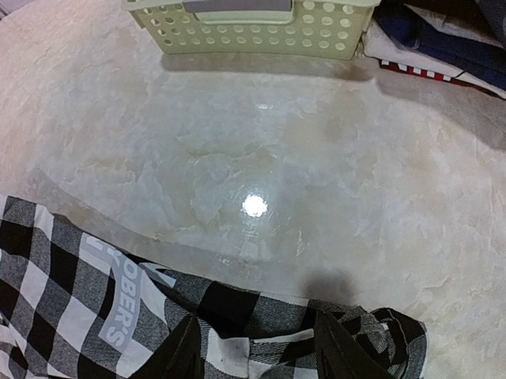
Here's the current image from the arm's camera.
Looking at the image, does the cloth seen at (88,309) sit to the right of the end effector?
no
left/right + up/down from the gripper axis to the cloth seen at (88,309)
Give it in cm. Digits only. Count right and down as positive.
-13.7, 7.9
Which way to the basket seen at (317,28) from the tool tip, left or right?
right
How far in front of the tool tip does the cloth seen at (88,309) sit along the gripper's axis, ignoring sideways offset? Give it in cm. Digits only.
5.8
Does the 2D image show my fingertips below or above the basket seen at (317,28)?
below
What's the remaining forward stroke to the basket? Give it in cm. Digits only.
16.1
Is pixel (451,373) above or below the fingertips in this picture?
below
